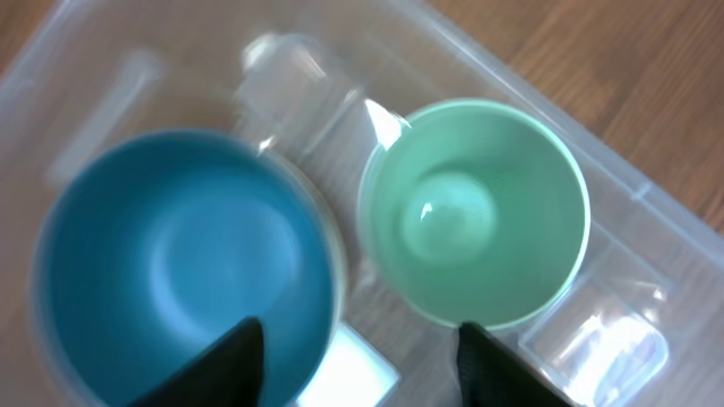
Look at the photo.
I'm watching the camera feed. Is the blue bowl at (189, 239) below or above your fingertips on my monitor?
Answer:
above
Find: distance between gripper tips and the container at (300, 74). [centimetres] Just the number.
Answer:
23.7
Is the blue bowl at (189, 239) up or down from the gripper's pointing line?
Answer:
down
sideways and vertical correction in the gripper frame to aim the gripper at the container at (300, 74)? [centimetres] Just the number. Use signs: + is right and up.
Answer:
-4.9, 3.8
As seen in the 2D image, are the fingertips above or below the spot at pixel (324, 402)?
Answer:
above
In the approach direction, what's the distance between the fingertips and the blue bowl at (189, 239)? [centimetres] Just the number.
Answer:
14.9
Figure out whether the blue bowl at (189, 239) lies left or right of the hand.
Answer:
left
